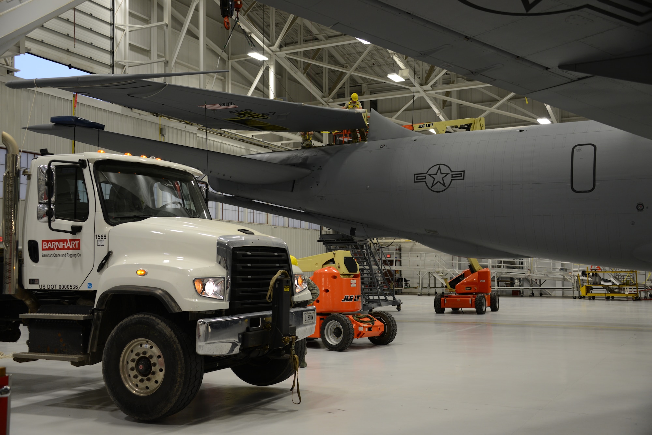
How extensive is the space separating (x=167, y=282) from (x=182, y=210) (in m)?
1.55

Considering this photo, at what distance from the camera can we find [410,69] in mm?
28297

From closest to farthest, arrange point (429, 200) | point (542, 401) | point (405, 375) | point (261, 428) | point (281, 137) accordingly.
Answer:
1. point (261, 428)
2. point (542, 401)
3. point (405, 375)
4. point (429, 200)
5. point (281, 137)

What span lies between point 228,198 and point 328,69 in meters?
25.9

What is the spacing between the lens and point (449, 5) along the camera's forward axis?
328cm

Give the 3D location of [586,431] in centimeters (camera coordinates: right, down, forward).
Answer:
(252, 208, 513)

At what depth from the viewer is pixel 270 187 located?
11.9 meters

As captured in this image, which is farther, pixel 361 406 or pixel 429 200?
pixel 429 200

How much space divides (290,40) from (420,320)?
69.8 ft

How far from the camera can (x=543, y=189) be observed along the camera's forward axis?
9.09 m

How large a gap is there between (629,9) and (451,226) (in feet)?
23.8

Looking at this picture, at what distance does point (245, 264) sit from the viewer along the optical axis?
19.1 ft

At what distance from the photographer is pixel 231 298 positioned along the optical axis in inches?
221

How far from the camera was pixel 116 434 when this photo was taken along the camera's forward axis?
5.09 meters

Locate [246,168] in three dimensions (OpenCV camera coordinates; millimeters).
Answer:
(-1641, -1004, 10953)

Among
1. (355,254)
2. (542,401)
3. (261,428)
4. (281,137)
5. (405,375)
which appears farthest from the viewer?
(281,137)

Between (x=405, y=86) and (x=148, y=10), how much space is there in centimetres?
1456

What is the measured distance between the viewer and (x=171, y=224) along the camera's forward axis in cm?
588

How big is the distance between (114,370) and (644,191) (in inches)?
315

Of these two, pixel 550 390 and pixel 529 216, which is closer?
pixel 550 390

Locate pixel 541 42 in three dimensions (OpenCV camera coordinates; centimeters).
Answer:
(149, -121, 365)

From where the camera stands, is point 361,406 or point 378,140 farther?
point 378,140

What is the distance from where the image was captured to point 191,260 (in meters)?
5.57
